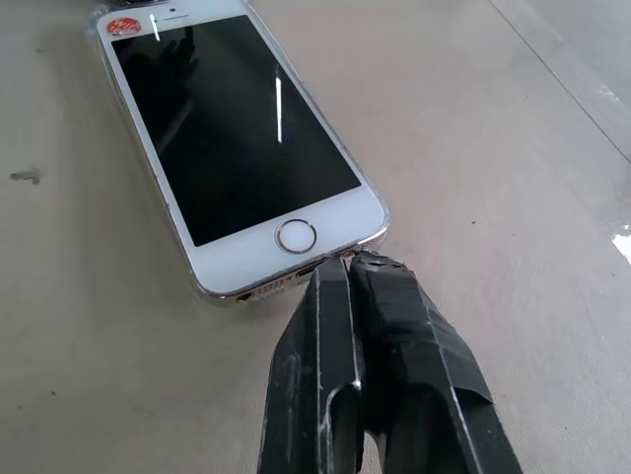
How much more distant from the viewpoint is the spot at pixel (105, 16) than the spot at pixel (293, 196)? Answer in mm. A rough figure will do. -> 21 mm
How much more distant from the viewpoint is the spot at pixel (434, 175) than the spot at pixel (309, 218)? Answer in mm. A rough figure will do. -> 27 mm
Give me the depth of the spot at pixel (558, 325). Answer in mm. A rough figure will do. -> 121 mm
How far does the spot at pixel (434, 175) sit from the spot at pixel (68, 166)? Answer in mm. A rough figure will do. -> 122 mm
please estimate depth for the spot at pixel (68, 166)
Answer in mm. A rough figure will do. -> 121 mm
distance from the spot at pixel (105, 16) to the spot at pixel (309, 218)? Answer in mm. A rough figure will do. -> 106 mm
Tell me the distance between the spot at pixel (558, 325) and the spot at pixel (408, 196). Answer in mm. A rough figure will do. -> 62 mm
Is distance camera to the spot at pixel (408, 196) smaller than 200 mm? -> Yes
